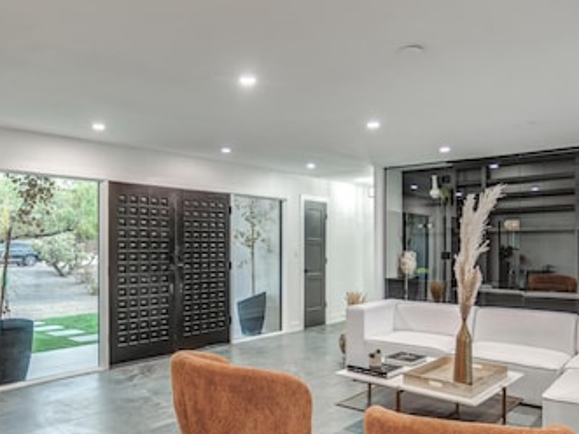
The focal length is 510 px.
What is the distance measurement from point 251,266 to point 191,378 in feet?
15.6

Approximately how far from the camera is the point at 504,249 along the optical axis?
265 inches

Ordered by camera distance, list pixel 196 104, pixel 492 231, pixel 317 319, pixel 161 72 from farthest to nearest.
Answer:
1. pixel 317 319
2. pixel 492 231
3. pixel 196 104
4. pixel 161 72

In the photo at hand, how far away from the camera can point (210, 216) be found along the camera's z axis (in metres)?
6.70

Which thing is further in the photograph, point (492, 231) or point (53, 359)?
point (492, 231)

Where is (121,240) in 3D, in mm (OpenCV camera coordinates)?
(-1912, 276, 5673)

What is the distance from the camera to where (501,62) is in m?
3.23

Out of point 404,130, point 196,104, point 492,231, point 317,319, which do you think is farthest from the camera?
point 317,319

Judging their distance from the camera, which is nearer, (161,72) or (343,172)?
(161,72)

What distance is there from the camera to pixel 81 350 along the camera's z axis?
5979mm

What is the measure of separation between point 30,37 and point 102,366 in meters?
3.80

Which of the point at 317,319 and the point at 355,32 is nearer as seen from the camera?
the point at 355,32

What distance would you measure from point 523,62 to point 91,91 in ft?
9.68

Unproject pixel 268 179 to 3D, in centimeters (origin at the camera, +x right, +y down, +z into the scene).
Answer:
(-33, -54, 758)

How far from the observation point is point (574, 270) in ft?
20.3

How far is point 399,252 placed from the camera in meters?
7.44

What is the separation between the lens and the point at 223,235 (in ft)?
22.5

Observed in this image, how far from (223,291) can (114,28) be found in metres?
4.56

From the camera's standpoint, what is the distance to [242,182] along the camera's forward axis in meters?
7.16

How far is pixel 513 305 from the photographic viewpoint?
630cm

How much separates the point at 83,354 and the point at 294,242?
3521 mm

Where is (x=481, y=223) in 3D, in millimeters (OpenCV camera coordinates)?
(1151, 44, 3108)

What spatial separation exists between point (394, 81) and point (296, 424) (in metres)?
2.33
